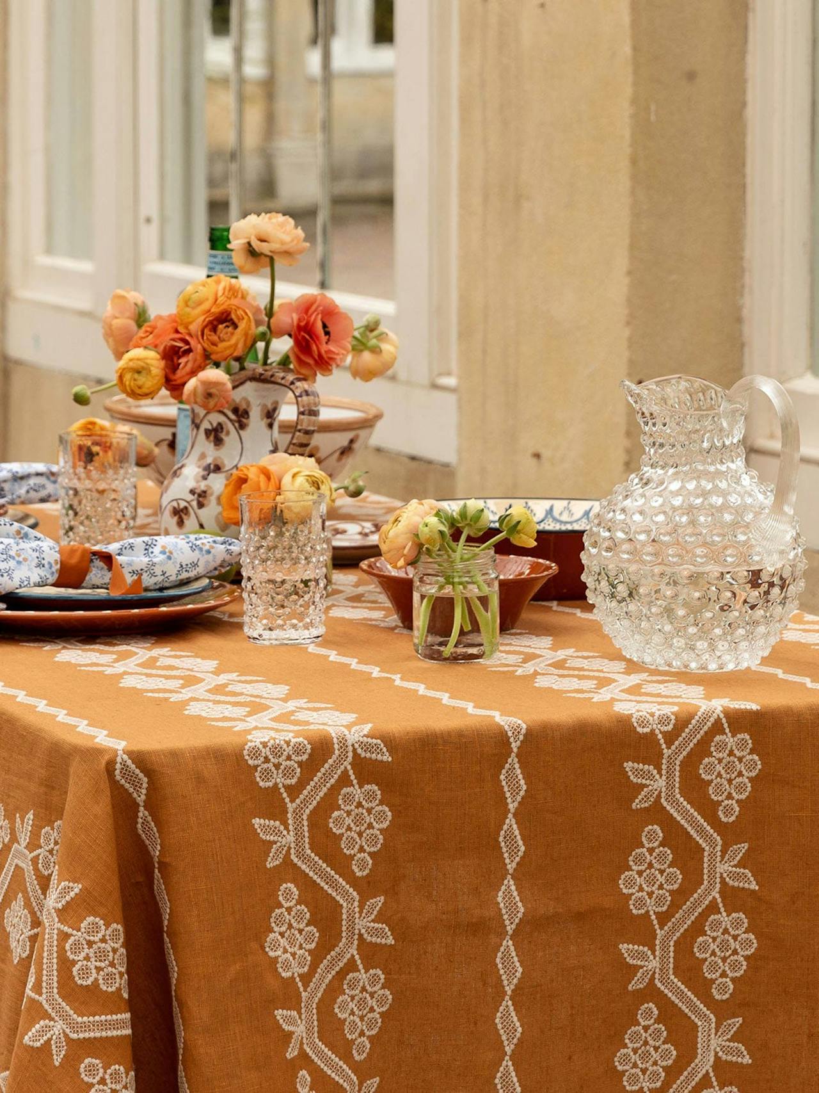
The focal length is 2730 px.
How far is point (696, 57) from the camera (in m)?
3.62
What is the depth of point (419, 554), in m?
2.48
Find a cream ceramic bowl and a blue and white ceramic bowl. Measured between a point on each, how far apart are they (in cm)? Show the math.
Cream ceramic bowl: pixel (326, 440), depth ≈ 312.7 cm
Blue and white ceramic bowl: pixel (549, 536), depth ≈ 276.8 cm
Difference in the image plane ≈ 26.3 cm
Depth difference = 312.7 - 276.8 = 35.9 cm
Distance = sqrt(difference in the image plane^2 + depth difference^2) = sqrt(26.3^2 + 35.9^2) = 44.5 cm
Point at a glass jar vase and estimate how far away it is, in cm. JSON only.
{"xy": [455, 607], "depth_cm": 247.1}
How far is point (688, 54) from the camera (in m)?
3.61
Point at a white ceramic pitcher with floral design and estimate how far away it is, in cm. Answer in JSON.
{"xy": [234, 445], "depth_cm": 285.9}
